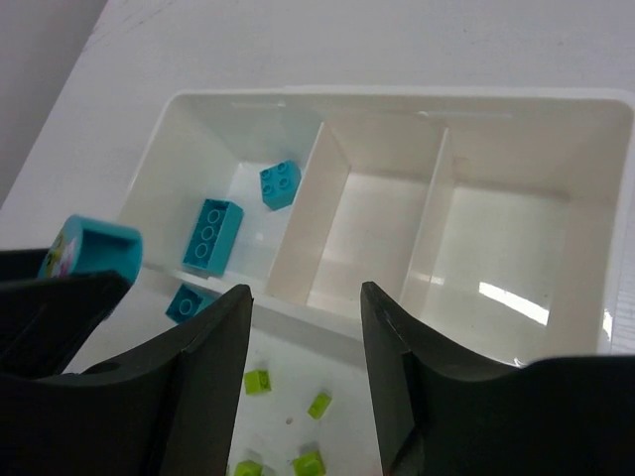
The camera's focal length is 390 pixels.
For a viewer looking at a mirror reflection of this photo, which item sits on the left-hand side, the small teal brick at (190, 301) or the lime green brick at (320, 404)?
the lime green brick
With pixel x growing to the right, is the small teal brick at (190, 301)'s x-coordinate smaller or larger than the gripper's in the camera image?
smaller
